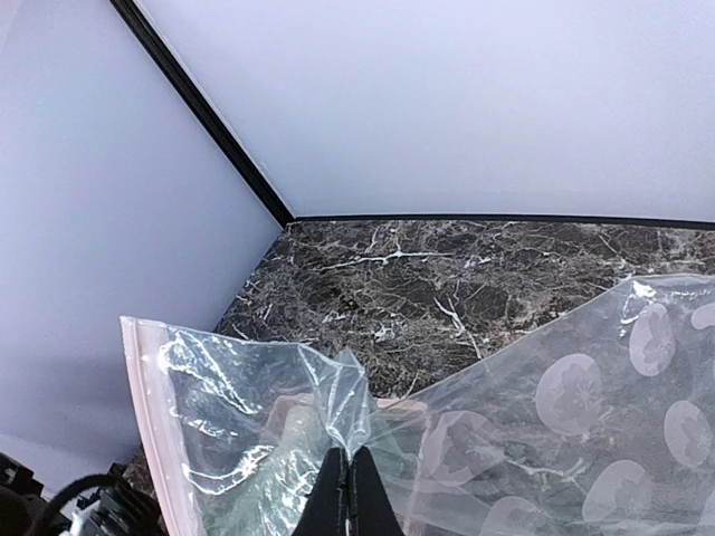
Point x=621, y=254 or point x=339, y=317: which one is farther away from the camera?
My answer is point x=339, y=317.
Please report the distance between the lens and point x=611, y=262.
It's 44.5 cm away.
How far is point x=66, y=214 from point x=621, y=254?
Approximately 91.6 cm.
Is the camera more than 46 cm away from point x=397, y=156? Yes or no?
Yes.
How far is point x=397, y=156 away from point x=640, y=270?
They're about 43.8 cm apart.
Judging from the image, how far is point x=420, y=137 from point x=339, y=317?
They're about 32.6 cm apart.
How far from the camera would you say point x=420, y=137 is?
Point x=420, y=137 sits about 59.3 cm away.
